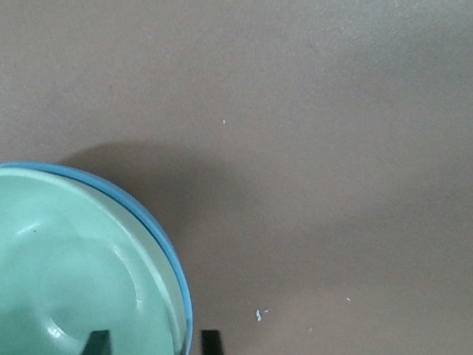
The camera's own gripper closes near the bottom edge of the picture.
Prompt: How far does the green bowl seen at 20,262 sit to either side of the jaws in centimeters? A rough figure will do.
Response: left: 7cm

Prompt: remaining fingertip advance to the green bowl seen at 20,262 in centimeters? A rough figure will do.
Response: 4cm

